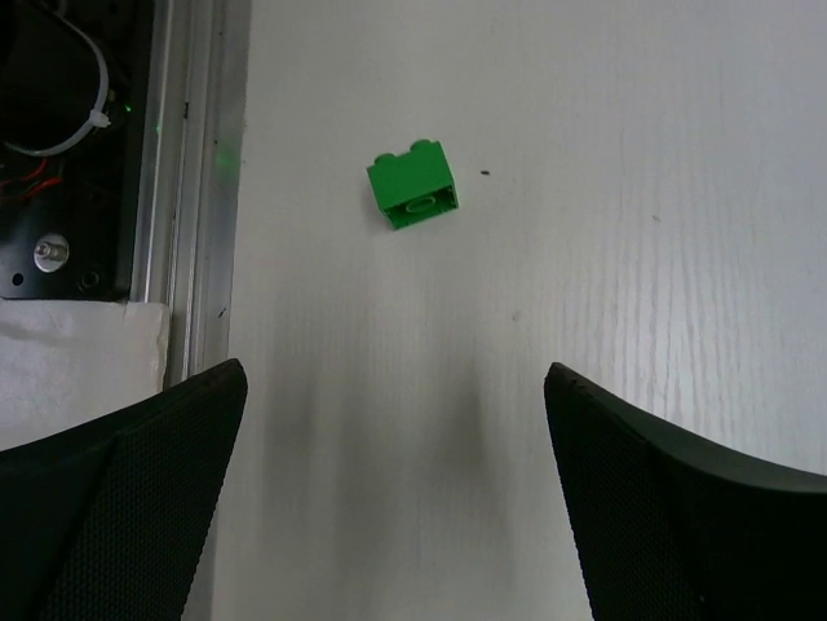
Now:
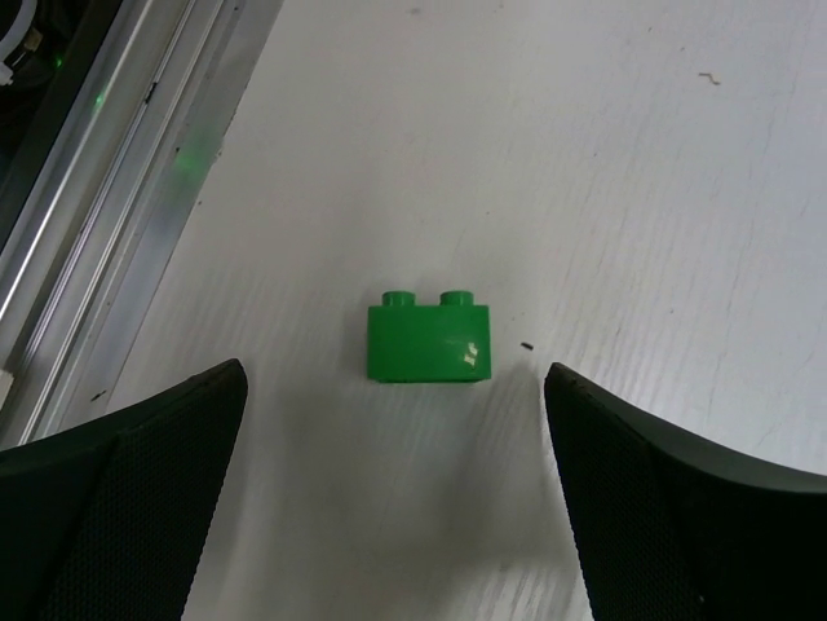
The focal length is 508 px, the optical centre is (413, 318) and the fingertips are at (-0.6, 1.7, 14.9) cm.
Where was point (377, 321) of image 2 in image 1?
[374, 176]
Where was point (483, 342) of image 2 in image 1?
[442, 163]
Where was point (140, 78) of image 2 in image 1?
[176, 103]
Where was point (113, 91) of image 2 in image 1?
[164, 119]
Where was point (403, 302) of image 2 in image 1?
[387, 159]
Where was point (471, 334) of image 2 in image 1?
[433, 161]
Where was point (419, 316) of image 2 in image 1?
[399, 163]
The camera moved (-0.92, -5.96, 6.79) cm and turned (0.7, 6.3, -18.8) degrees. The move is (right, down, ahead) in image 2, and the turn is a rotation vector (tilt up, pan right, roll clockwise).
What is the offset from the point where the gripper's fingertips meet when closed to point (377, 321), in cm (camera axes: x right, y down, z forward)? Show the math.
In image 1: (374, 176)
Lens distortion: small
With the camera's turn undone = (374, 176) rotated by (-0.7, -6.3, 18.8) degrees = (366, 167)
Parallax in y = 167 - 321 = -154 px
Pixels from centre = 167 - 318 = -151 px
Depth = (focal length · move down - pixels from centre · move ahead) / parallax = (508 · (-5.96) - (-151) · 6.79) / (-154) = (-3027.68 - (-1025.29)) / (-154) = -2002.39 / (-154) = 13.0 cm
Right of the camera = (x - centre x) · depth / focal length = (377 - 413) · 13.0 / 508 = -0.9 cm
Down from the camera = (y - centre y) · depth / focal length = (321 - 318) · 13.0 / 508 = 0.1 cm
Offset = (right, down, depth) - fingertips = (-0.9, 0.1, 13.0) - (-0.6, 1.7, 14.9) = (-0.3, -1.6, -1.9) cm
Would the fingertips close on that exact spot? no
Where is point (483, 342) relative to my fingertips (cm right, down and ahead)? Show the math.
In image 1: (442, 163)
Lens distortion: small
With the camera's turn undone = (442, 163) rotated by (-0.7, -6.3, 18.8) degrees = (434, 179)
Parallax in y = 179 - 342 = -163 px
Pixels from centre = 179 - 318 = -139 px
Depth = (focal length · move down - pixels from centre · move ahead) / parallax = (508 · (-5.96) - (-139) · 6.79) / (-163) = (-3027.68 - (-943.81)) / (-163) = -2083.87 / (-163) = 12.8 cm
Right of the camera = (x - centre x) · depth / focal length = (483 - 413) · 12.8 / 508 = 1.8 cm
Down from the camera = (y - centre y) · depth / focal length = (342 - 318) · 12.8 / 508 = 0.6 cm
Offset = (right, down, depth) - fingertips = (1.8, 0.6, 12.8) - (-0.6, 1.7, 14.9) = (2.4, -1.1, -2.1) cm
Would the fingertips close on that exact spot? no
